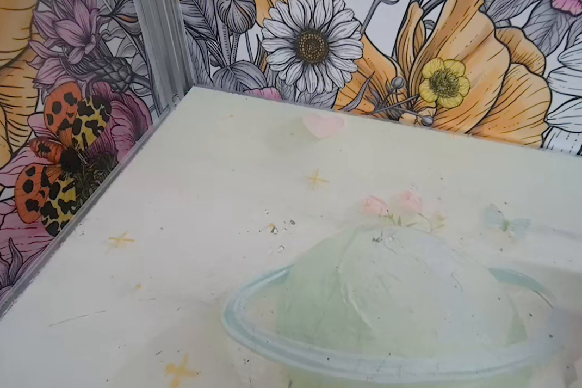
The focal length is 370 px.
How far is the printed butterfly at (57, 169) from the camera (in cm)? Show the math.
Actual span ~ 12.5 cm
Edges: (42, 218), (82, 94)
Span in pixels = sqrt((82 - 42)**2 + (218 - 94)**2) = 130 px
Distance = focal length * actual span / span in pixels = 370 * 12.5 / 130 = 35.6 cm
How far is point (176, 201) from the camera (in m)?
0.362
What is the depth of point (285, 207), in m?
0.362
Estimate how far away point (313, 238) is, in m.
0.339
